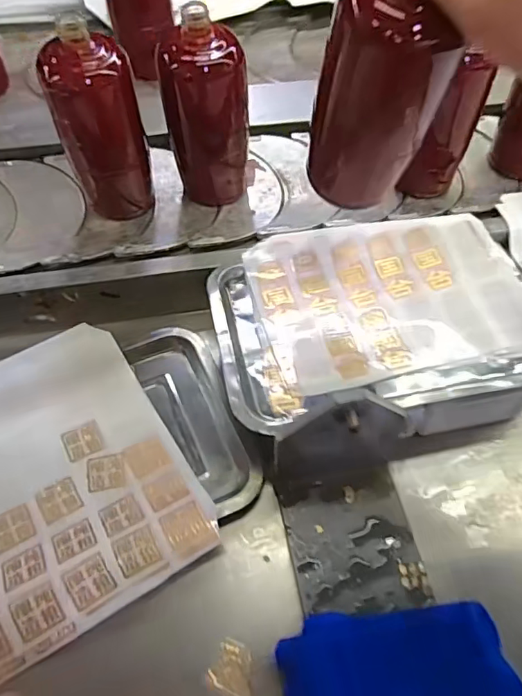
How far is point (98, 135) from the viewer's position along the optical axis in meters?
0.525

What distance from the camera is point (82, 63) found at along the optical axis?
0.480 m

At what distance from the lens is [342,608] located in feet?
1.200

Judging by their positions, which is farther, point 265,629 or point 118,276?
point 118,276

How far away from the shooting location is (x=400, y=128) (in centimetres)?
37.4

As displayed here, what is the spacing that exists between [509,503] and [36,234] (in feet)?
1.781

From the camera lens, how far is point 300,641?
0.338 meters

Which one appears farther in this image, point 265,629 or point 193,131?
point 193,131

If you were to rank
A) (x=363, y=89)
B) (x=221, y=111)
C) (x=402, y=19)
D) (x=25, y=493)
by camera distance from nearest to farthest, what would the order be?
1. (x=402, y=19)
2. (x=363, y=89)
3. (x=25, y=493)
4. (x=221, y=111)

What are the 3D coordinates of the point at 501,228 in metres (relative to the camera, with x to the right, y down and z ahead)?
(0.272, -0.134, 0.579)

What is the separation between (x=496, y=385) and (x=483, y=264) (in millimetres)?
154

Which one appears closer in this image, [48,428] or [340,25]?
[340,25]

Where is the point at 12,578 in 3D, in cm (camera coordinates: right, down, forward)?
(-18.7, 17.4, 38.5)

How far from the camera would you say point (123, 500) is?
1.420 ft

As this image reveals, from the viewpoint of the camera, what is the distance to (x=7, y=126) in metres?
0.651

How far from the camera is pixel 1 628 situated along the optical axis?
36.0 cm

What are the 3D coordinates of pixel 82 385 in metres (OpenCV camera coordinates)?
(-0.166, 0.036, 0.488)

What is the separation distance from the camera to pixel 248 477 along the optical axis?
0.431 meters

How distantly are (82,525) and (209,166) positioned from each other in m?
0.382

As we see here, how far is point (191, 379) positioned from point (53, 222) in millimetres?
247

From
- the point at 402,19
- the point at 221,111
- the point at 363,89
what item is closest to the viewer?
the point at 402,19

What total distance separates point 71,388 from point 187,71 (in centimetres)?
31.1

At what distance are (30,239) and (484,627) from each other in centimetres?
55.8
